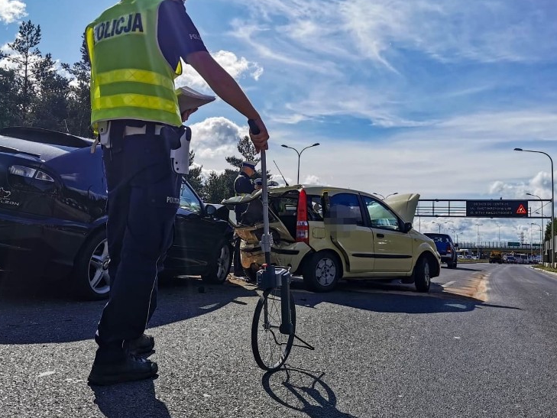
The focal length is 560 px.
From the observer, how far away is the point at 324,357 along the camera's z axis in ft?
12.6

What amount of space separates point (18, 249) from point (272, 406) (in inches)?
126

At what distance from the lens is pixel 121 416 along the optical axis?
7.91 ft

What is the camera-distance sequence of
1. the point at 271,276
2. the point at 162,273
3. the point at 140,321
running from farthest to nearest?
1. the point at 162,273
2. the point at 271,276
3. the point at 140,321

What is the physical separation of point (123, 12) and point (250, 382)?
215 centimetres

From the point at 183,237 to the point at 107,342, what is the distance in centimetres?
436

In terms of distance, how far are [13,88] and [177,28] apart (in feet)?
159

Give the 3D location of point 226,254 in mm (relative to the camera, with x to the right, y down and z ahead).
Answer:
(-777, 684, 8286)

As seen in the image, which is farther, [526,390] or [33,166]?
[33,166]

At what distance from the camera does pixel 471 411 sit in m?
2.86

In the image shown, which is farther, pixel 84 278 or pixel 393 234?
pixel 393 234

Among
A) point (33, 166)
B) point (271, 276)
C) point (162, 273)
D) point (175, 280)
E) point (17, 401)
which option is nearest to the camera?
point (17, 401)

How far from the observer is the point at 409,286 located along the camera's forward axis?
10617 millimetres

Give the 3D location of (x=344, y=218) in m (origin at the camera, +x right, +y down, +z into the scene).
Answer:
(1.03, 0.14, 8.59)

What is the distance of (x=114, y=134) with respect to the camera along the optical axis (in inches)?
116

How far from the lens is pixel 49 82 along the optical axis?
4554cm

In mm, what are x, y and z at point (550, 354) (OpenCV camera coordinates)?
(2132, 1144, 4408)

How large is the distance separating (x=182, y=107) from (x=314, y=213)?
493 centimetres

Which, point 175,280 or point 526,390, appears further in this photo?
point 175,280

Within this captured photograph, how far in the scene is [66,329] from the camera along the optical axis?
405cm

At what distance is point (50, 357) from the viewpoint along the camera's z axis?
3.27 m

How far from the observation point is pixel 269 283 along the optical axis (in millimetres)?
3471

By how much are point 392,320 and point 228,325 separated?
5.94 feet
